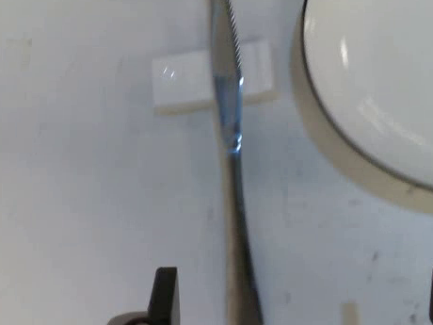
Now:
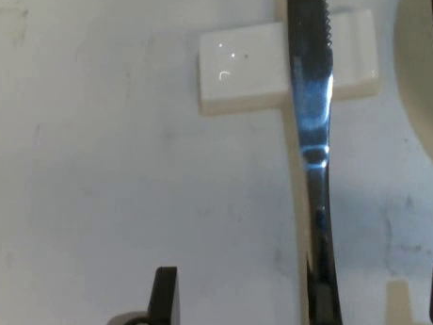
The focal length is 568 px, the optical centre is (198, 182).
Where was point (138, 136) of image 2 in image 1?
[112, 131]
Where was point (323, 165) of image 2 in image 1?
[237, 149]
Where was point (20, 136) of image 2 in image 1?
[28, 133]
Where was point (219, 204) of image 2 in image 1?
[169, 179]
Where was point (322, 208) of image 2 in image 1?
[238, 180]
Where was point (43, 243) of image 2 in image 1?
[46, 210]
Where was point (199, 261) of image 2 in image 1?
[154, 220]
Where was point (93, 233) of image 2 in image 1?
[81, 202]
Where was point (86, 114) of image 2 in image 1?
[75, 116]
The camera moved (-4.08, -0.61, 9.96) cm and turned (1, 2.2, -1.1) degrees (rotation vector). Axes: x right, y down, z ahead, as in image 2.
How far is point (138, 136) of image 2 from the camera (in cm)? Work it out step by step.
In image 1: (112, 131)
Lens distortion: small
Corrected for the turn = (112, 131) rotated by (-1, -2.2, 1.1) degrees = (91, 139)
Disparity in x = 91 − 138 = -47 px
Pixels from centre = 91 − 198 = -107 px
Depth = (focal length × move right − pixels from centre × move ahead) / disparity = (568 × (-4.08) − (-107) × 9.96) / (-47) = (-2317.44 − (-1065.72)) / (-47) = -1251.72 / (-47) = 26.6 cm
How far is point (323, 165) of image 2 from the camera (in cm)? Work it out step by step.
In image 1: (237, 149)
Lens distortion: small
Corrected for the turn = (237, 149) rotated by (-1, -2.2, 1.1) degrees = (216, 160)
Disparity in x = 216 − 323 = -107 px
Pixels from centre = 216 − 198 = 18 px
Depth = (focal length × move right − pixels from centre × move ahead) / disparity = (568 × (-4.08) − 18 × 9.96) / (-107) = (-2317.44 − 179.28) / (-107) = -2496.72 / (-107) = 23.3 cm
